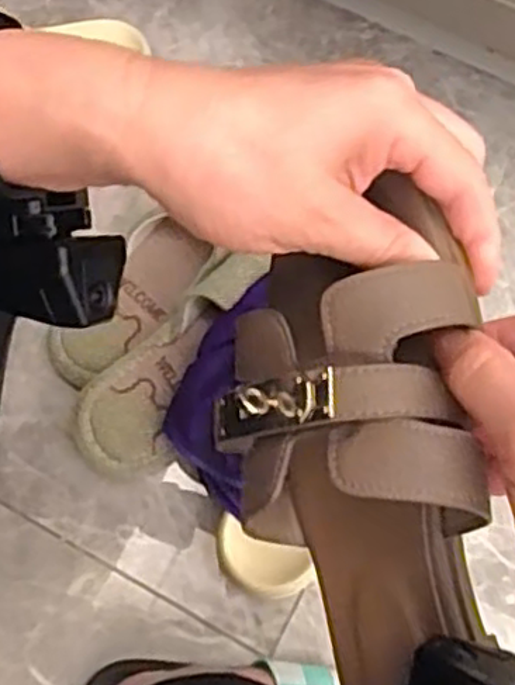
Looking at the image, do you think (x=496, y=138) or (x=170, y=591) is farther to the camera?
(x=496, y=138)

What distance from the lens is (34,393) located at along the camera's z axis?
28.31 inches

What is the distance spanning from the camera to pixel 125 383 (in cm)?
68.5

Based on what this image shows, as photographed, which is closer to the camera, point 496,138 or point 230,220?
point 230,220

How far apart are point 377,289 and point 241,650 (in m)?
0.479

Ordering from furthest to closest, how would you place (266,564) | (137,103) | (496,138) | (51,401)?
(496,138)
(51,401)
(266,564)
(137,103)

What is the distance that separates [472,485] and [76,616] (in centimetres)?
50.3

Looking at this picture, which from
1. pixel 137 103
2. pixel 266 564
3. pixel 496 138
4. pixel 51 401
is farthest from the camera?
pixel 496 138

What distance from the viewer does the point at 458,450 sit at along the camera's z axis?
0.796ft

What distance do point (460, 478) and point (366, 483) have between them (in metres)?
0.027

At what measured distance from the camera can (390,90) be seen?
229mm

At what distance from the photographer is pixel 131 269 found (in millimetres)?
725

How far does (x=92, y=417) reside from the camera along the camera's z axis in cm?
67.4

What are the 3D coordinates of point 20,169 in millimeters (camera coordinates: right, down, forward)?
(-71, -52, 247)

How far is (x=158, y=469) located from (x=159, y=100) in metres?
0.503

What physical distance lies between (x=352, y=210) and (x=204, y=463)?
0.434 m

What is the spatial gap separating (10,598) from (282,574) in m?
0.214

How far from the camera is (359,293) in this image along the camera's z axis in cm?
25.2

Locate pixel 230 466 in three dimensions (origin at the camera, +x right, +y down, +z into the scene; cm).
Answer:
(-2.1, 9.2, 64.0)

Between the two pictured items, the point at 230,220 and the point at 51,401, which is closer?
the point at 230,220

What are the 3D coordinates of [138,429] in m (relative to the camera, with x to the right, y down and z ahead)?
(-0.095, 0.069, 0.680)

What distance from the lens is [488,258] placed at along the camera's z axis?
266mm

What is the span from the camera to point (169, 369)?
27.34 inches
